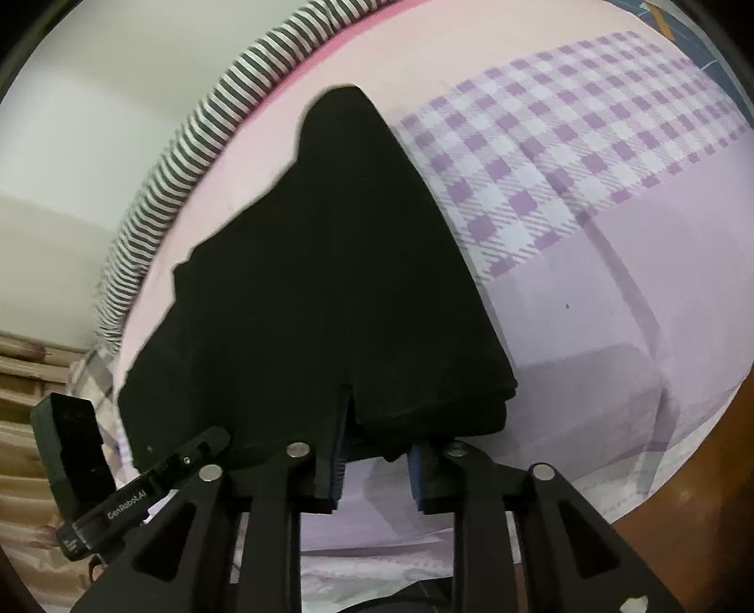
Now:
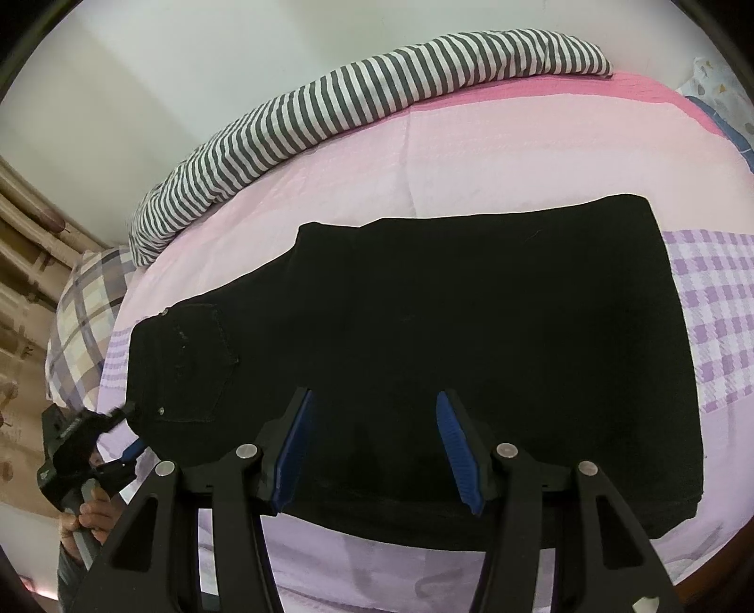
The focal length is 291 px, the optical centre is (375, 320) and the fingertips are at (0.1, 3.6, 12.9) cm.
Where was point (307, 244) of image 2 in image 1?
[182, 286]
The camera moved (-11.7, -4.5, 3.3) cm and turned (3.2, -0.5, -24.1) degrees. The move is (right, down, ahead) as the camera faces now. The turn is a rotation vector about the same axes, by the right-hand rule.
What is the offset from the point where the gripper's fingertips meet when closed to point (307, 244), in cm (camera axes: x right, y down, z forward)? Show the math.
Same point in image 1: (182, 286)
Lens distortion: too large to triangulate
Estimated depth ~ 22.9 cm
Right of the camera ~ -5.6 cm
Down from the camera ~ -6.2 cm
Offset = (right, down, depth) - fingertips = (-5.6, -6.2, 22.9) - (0.1, 3.6, 12.9) = (-5.7, -9.8, 10.0) cm
If I closed now, would that point be between the fingertips? no
